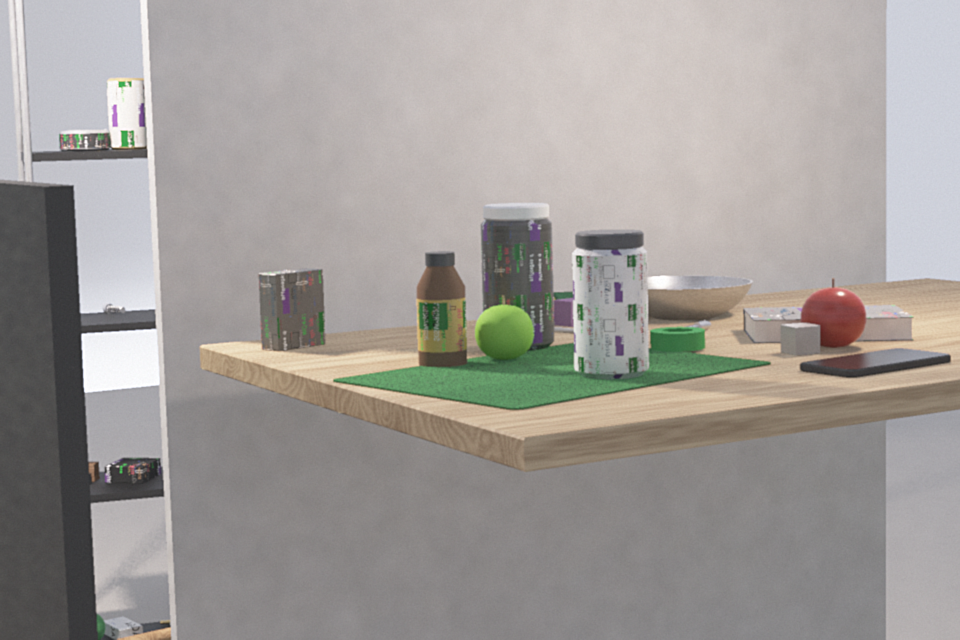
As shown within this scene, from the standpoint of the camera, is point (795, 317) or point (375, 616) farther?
point (375, 616)

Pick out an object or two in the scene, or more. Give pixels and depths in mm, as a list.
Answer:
- box (292, 309): 1920 mm
- phone (875, 362): 1660 mm

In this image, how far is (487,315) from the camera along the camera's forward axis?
5.803ft

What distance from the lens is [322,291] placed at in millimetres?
1951

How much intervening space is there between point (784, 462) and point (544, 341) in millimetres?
814

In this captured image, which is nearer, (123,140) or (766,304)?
(766,304)

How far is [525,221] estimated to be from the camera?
1831 mm

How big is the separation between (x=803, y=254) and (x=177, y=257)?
949mm

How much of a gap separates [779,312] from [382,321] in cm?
52.7

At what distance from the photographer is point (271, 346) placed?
1916mm

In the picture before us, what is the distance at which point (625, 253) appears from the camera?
1.62 metres

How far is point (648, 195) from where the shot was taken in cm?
238.8

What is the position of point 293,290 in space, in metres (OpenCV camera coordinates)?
(-0.205, -0.032, 1.920)

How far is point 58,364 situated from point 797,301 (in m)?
1.30

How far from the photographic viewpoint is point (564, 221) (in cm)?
232.4

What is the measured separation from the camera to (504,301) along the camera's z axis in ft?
5.84

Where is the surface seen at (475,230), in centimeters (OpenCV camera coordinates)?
(-0.6, -11.6, 225.8)

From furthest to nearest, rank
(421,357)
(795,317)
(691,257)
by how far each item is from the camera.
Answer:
(691,257) > (795,317) > (421,357)
